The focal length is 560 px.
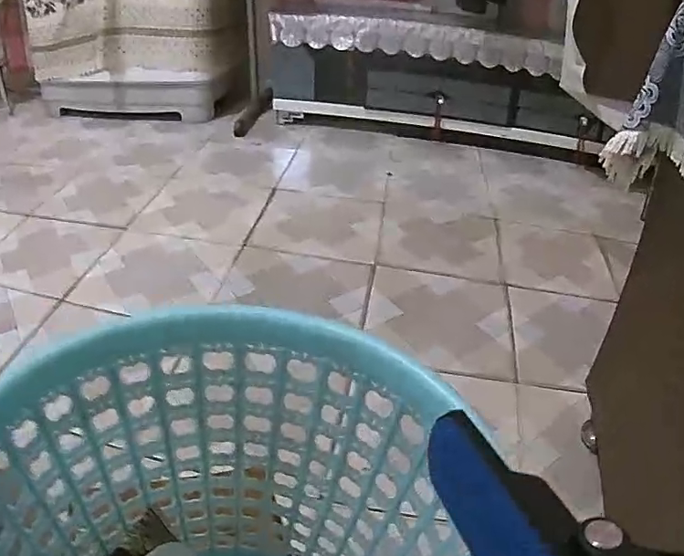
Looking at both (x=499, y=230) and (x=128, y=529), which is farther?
(x=499, y=230)

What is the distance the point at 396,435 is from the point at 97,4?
6.293 feet

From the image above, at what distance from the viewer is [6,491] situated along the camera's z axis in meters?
0.224

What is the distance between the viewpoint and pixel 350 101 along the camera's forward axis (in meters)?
1.887

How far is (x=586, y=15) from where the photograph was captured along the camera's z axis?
4.419ft

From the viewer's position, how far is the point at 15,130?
1846mm

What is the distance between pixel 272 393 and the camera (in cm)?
31.1

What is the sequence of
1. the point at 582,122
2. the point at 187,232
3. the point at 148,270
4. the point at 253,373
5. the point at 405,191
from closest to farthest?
the point at 253,373 → the point at 148,270 → the point at 187,232 → the point at 405,191 → the point at 582,122

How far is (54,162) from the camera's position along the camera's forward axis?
5.266ft

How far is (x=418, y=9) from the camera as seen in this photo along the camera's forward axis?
1.883 metres

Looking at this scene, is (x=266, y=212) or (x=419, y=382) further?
(x=266, y=212)

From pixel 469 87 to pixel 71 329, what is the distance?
1466 millimetres

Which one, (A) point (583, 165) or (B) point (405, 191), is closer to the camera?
(B) point (405, 191)

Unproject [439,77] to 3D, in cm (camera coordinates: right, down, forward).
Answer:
(35.5, -66.0, 180.2)

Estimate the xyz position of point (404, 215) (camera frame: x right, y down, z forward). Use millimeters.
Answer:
(164, -160, 1455)

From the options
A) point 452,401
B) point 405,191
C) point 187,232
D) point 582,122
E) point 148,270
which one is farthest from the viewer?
point 582,122

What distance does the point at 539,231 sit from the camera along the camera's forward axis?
1447 mm

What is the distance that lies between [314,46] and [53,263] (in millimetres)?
1140

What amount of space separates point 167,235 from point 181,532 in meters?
1.021

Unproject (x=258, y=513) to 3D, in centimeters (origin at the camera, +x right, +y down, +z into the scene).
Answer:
(-5.1, 16.5, 36.7)

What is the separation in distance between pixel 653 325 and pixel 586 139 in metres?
1.367

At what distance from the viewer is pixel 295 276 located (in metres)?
1.199

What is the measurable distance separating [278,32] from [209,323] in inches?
67.83
